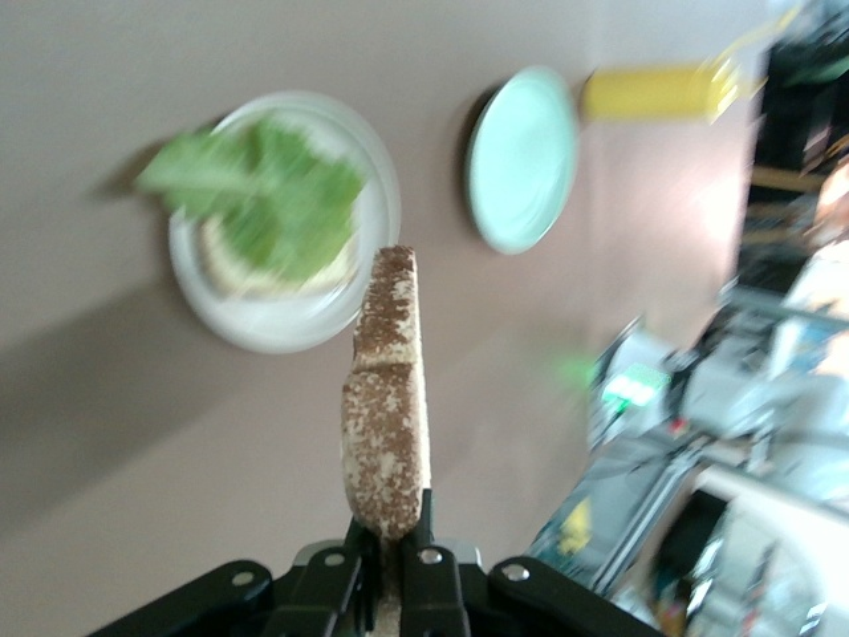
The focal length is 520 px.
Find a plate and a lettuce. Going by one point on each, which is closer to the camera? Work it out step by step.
Plate: pixel (523, 149), depth ≈ 63.0 cm
Lettuce: pixel (281, 198), depth ≈ 40.2 cm
Depths: 40.2 < 63.0
Closer: lettuce
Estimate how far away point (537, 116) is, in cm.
62.6
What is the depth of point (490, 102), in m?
0.55
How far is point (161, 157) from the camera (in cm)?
33.9
